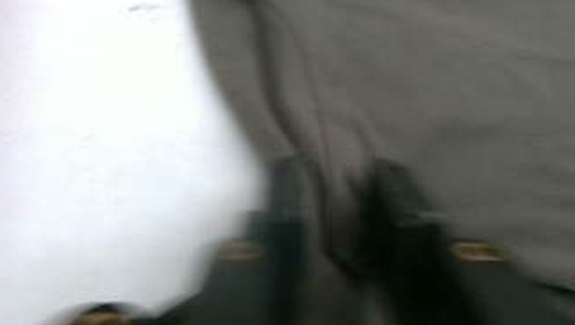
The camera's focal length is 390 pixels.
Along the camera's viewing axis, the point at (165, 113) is one hundred thirty-four millimetres out.
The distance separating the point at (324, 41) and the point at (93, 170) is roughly eighty-nine millimetres.
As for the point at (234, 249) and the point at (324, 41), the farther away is the point at (324, 41).
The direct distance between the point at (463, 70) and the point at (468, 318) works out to one hundred nine millimetres.
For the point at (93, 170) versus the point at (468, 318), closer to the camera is the point at (468, 318).
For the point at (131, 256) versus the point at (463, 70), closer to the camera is the point at (131, 256).
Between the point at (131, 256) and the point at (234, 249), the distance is forty-seven millimetres.
